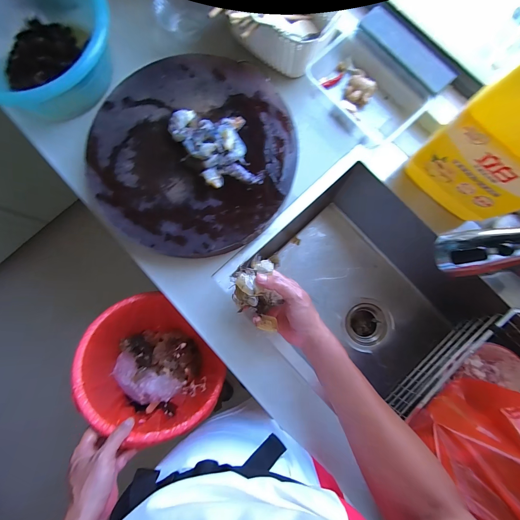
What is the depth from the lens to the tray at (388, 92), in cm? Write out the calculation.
Edges: (326, 49), (403, 125)
True span parallel to the image plane ≈ 21.3 cm
Span in pixels = √((403 - 326)² + (125 - 49)²) = 108 px
Focal length ≈ 260 px
Depth = focal length × true span / span in pixels = 260 × 21.3 / 108 = 51.3 cm
